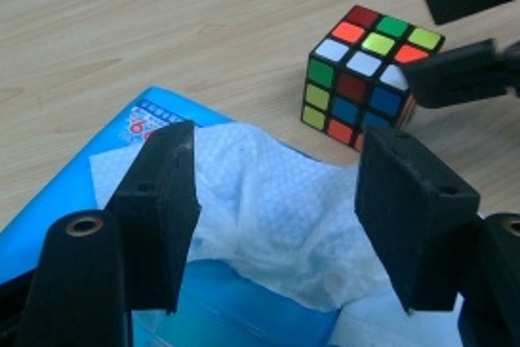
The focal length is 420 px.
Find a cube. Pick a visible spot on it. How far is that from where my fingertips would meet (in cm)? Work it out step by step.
Where the fingertips would meet: pixel (275, 170), depth ≈ 11.4 cm
Cube: pixel (359, 98), depth ≈ 22.1 cm
Forward = object depth - fingertip depth = 22.1 - 11.4 = 10.7 cm
Right of the fingertips ≈ 5.4 cm
Down from the fingertips ≈ -3.2 cm
Total distance = √(forward² + right² + down²) = √(10.7² + 5.4² + (-3.2)²) = 12.4 cm
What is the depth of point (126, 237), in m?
0.08
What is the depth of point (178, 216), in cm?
8.6
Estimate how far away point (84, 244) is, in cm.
6.5
